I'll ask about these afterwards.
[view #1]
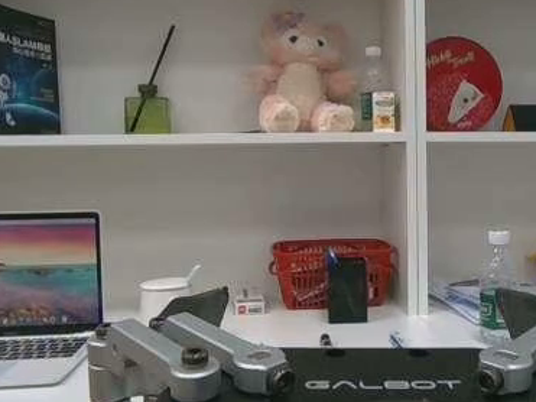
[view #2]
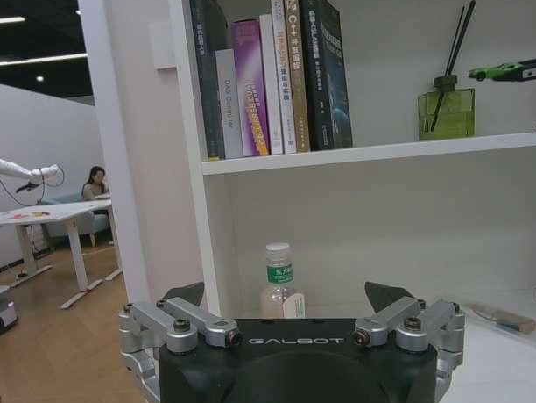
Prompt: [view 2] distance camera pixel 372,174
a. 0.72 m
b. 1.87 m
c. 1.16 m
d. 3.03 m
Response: a

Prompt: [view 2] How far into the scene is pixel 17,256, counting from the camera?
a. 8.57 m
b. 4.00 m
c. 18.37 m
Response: b

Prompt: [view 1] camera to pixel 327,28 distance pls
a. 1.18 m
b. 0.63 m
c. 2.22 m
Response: a

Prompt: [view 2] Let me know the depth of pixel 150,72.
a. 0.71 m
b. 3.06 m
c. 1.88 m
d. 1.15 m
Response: a

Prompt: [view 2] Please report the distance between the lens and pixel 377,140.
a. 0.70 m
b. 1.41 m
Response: a

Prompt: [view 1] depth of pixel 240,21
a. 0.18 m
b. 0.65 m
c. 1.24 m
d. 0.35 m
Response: c

